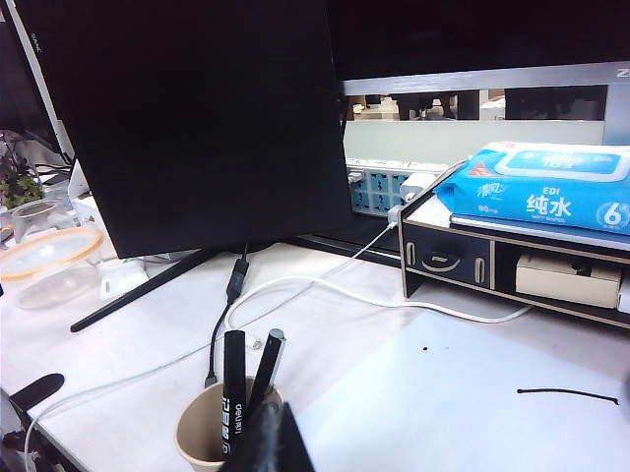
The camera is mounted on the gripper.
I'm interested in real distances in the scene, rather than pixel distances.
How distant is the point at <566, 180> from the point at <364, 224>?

The straight-line distance between the point at <364, 224> and the point at <566, 180> is 390 mm.

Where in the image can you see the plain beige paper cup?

<202, 433>

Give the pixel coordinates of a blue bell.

This image doesn't seem to have a blue bell in it.

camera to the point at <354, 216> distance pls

The distance between the camera and the point at <354, 216> comes out to 809 mm.

